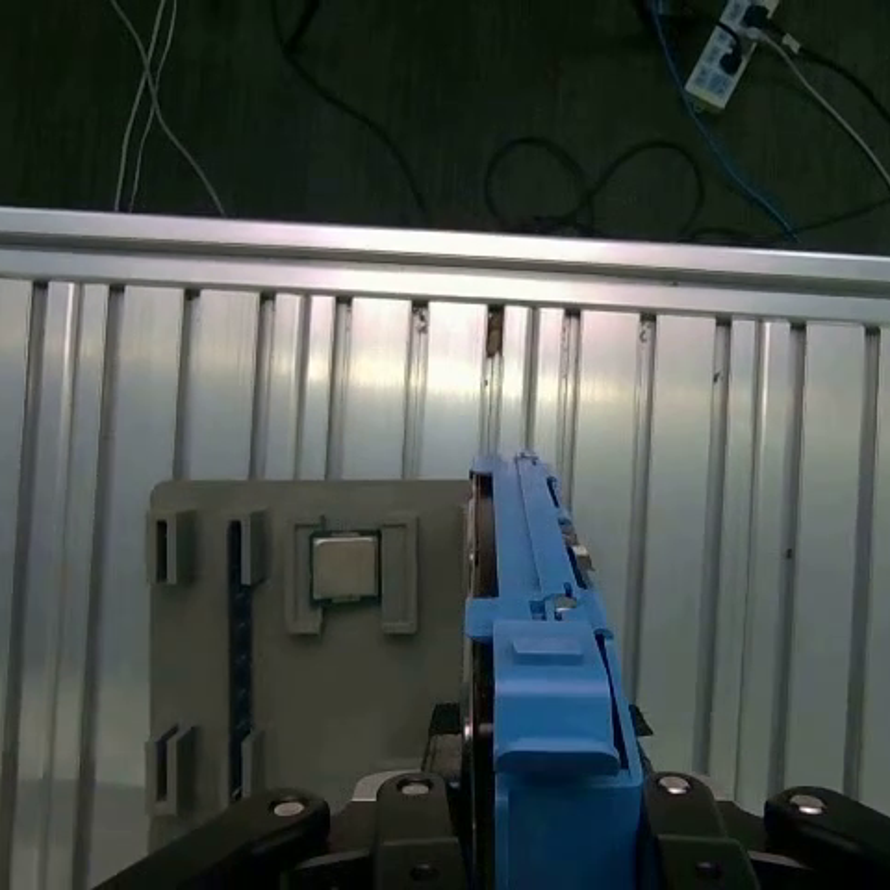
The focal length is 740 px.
Q: Which of the small silver chip at pixel column 343, row 566 or the power strip at pixel column 714, row 71 could a straight wire from the camera reach only using the longer length?
A: the power strip
Q: With y growing downward, would a filter keeping objects whose y is greater than the y of the power strip at pixel column 714, row 71 keep the small silver chip at pixel column 343, row 566?
A: yes
Q: Suppose a pointer is wrongly resting on the small silver chip at pixel column 343, row 566 instead of the power strip at pixel column 714, row 71. To fix it, should it slide right or left in the picture?
A: right
Q: Consider two claims. First: the power strip at pixel column 714, row 71 is farther from the lens than the small silver chip at pixel column 343, row 566. Second: the small silver chip at pixel column 343, row 566 is farther from the lens than the power strip at pixel column 714, row 71. Which one is wrong, the second claim or the first claim?
A: the second claim
Q: If I poke the power strip at pixel column 714, row 71 on its left side, will it slide toward the centre of the photo?
A: no
